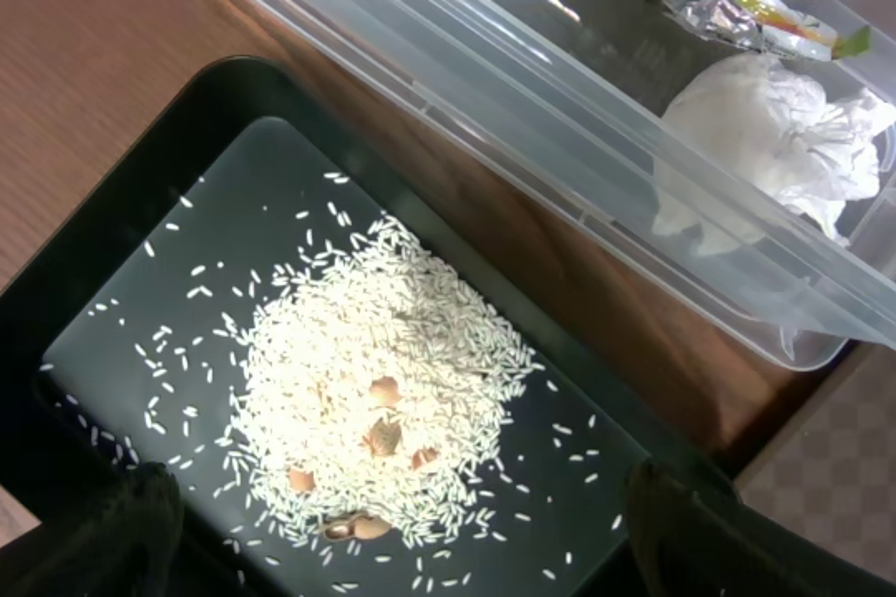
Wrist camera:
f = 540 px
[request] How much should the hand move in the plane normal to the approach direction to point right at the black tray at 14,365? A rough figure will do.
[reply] 166 millimetres to the left; 56 millimetres down
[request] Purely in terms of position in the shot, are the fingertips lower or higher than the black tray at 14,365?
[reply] lower
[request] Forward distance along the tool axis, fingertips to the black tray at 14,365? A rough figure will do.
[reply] 125 millimetres
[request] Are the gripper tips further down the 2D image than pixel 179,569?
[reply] no
